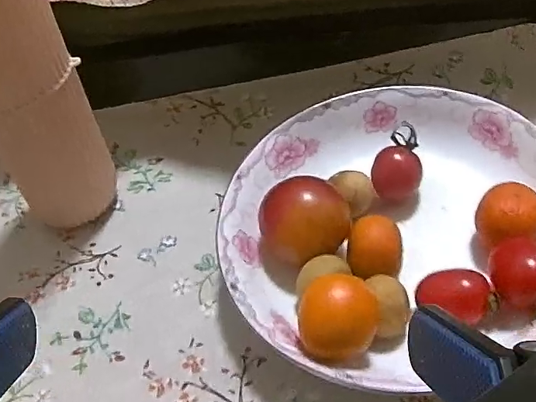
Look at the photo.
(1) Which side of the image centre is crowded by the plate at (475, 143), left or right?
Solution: Right.
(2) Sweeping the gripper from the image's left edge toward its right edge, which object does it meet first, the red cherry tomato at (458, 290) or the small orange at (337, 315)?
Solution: The small orange.
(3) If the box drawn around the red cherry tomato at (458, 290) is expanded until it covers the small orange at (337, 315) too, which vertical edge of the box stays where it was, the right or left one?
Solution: Right.
